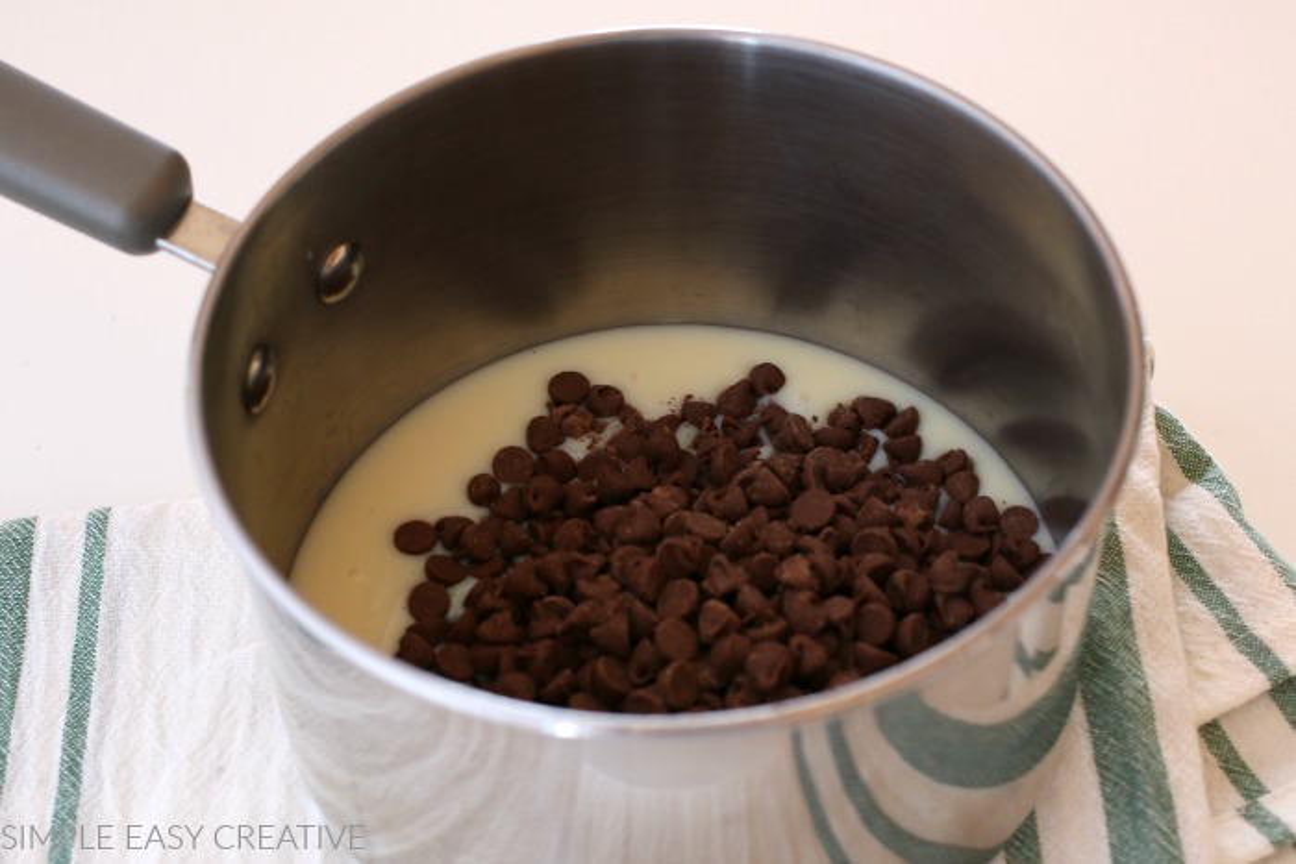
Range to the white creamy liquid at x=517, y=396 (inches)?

Depth: 19.5 inches.

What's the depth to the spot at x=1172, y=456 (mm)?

477 millimeters, roughly.

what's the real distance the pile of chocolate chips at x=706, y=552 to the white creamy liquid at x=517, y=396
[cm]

7.7 centimeters

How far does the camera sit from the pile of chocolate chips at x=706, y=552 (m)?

0.435 meters.

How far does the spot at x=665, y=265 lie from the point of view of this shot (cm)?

Looks like 50.4 centimeters.

